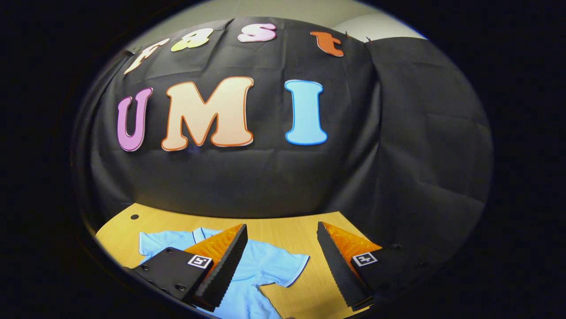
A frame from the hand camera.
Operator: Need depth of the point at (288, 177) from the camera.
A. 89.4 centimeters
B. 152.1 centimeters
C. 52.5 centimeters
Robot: C
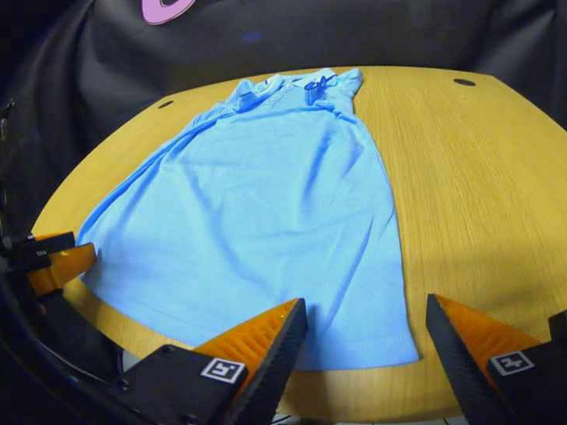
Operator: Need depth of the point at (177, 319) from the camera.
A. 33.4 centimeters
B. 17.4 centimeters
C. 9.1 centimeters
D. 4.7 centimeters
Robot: B
